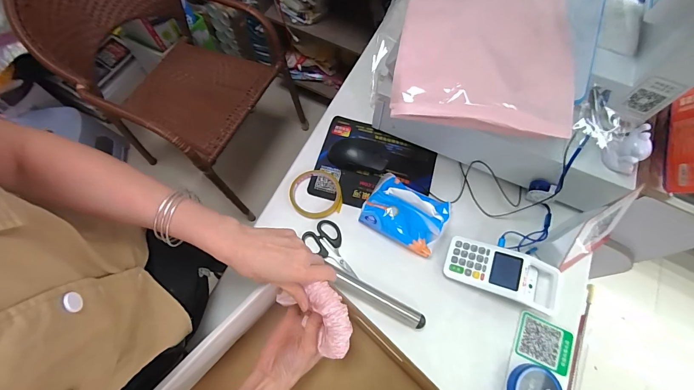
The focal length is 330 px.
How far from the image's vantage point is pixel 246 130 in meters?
1.638

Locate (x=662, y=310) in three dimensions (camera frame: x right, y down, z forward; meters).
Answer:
(1.121, 0.410, 1.174)

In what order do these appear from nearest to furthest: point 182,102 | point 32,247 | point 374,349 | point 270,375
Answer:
1. point 32,247
2. point 270,375
3. point 374,349
4. point 182,102

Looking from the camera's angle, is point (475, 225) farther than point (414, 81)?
Yes

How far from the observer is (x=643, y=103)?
0.469 metres

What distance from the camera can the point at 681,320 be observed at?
1147mm

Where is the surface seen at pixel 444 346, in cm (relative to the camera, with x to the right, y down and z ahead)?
(15.0, 23.2, 50.7)

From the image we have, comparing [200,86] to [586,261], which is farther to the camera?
[200,86]

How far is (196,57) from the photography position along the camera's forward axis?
1151 mm

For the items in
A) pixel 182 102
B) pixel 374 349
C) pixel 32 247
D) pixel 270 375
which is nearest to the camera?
pixel 32 247

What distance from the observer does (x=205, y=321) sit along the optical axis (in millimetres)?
506

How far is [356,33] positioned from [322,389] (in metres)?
1.092

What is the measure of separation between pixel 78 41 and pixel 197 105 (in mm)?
345

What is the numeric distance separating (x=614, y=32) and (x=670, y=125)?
0.518 ft

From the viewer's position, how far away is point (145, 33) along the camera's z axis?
3.839ft

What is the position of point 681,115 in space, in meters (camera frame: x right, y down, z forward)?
(0.472, -0.112, 0.467)

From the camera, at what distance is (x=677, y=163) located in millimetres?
464

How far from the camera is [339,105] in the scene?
0.656m

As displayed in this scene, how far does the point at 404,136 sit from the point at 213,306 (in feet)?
1.436

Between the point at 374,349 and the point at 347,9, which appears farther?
the point at 347,9

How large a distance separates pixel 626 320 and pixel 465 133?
1.160 meters

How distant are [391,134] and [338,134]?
4.03 inches

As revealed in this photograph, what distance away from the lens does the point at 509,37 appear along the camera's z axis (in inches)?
17.72
